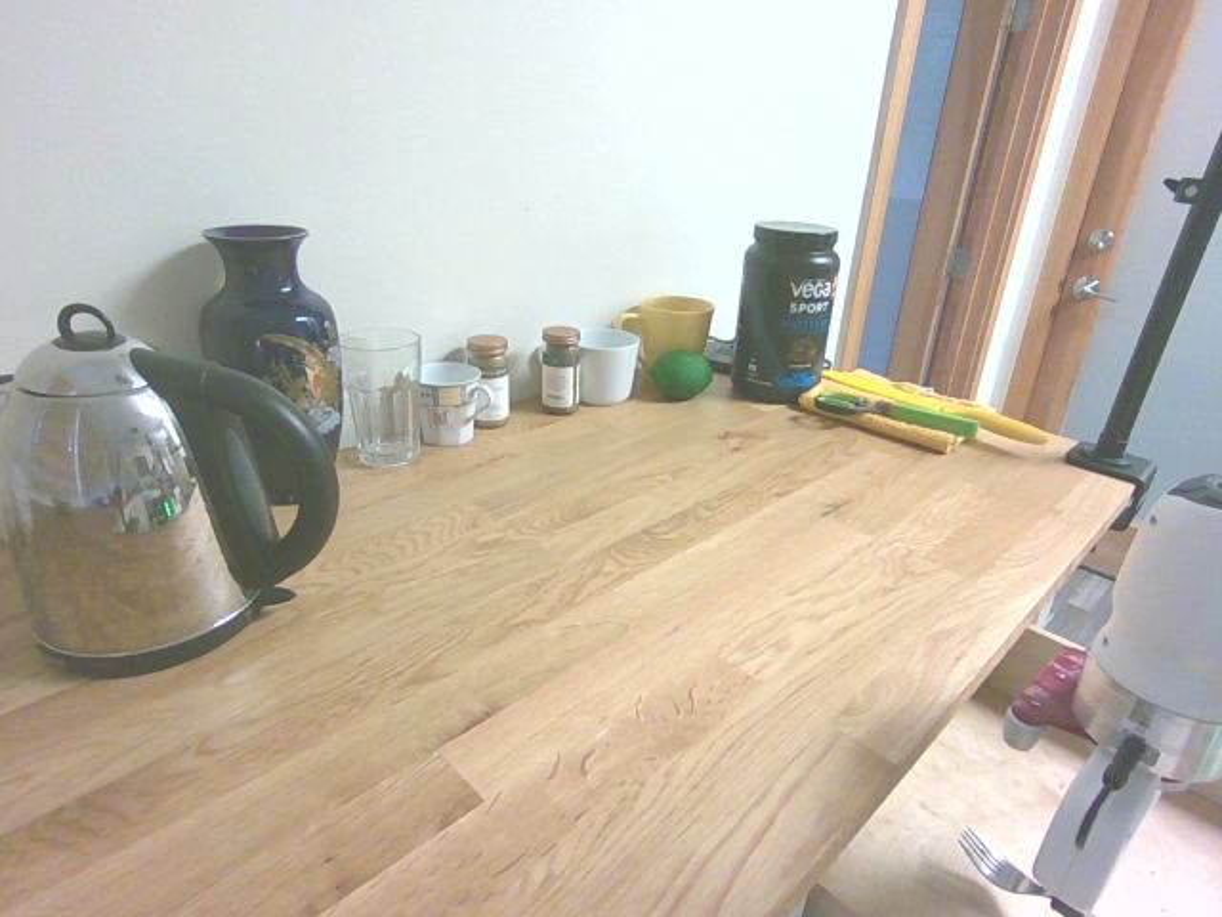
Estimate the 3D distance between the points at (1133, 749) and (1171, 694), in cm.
4.4
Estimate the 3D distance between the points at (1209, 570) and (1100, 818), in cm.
15.3
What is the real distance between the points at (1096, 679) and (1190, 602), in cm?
8.3
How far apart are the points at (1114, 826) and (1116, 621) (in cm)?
11.5
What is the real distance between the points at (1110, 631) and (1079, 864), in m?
0.136
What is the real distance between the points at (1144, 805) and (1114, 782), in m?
0.035
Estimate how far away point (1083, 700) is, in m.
0.473
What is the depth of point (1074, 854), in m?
0.430
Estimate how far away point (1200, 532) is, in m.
0.398
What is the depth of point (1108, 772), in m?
0.424
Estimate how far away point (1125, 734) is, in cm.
44.5
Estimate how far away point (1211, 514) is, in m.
0.395
